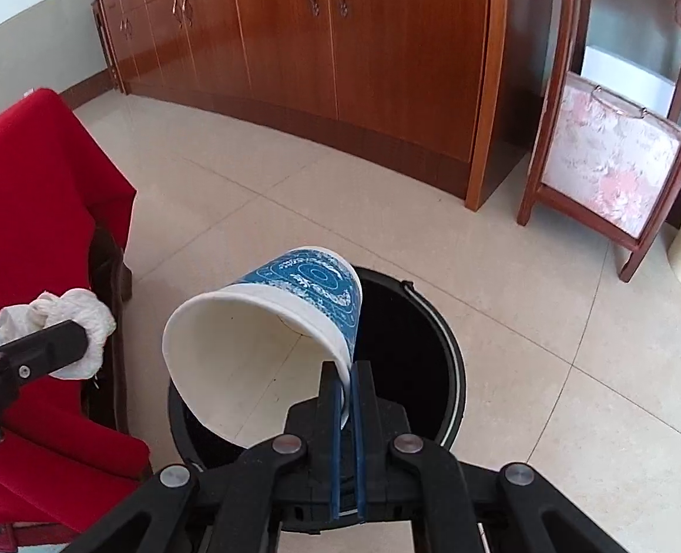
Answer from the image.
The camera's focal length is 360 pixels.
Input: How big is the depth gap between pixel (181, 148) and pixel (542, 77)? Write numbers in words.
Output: Thirty-four centimetres.
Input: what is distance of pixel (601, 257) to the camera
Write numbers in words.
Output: Sixty-six centimetres.
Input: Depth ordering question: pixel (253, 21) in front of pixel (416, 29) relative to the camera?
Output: No.
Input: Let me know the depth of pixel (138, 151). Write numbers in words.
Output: One hundred sixteen centimetres.
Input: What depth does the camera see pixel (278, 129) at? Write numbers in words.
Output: One hundred ten centimetres.
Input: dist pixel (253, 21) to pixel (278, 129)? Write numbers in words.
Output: Thirty-eight centimetres.
